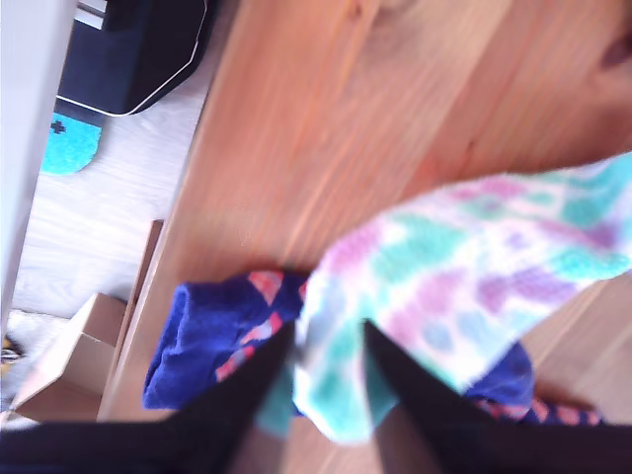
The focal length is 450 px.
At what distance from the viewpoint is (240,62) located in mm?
151

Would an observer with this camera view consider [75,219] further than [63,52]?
Yes

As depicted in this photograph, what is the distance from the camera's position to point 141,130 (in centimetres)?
88.2

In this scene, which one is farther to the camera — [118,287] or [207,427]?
[118,287]

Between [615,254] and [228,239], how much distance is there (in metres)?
0.142

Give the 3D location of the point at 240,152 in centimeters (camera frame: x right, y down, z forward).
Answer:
(-3.1, -3.2, 16.7)

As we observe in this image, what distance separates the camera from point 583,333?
0.261 meters

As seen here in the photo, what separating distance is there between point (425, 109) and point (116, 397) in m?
0.194

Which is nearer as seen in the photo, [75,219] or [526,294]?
[526,294]

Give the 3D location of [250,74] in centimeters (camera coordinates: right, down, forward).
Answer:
(-2.5, -5.7, 15.4)

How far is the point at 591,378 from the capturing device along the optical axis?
0.937ft

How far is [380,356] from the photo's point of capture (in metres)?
0.105

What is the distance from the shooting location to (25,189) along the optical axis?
0.158 m

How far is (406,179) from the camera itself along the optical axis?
0.187 metres

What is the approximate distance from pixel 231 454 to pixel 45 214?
3.389 ft

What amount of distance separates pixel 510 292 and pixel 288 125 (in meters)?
0.101

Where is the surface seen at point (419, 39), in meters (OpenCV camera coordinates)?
(0.034, -0.071, 0.159)

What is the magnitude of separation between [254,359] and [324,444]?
0.191 meters

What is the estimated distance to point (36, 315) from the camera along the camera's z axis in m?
1.052

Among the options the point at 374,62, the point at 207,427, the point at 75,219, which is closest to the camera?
the point at 207,427

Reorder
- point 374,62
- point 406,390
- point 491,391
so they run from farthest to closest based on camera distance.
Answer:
point 491,391
point 374,62
point 406,390

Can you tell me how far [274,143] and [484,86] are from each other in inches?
3.30

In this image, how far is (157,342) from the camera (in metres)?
0.203
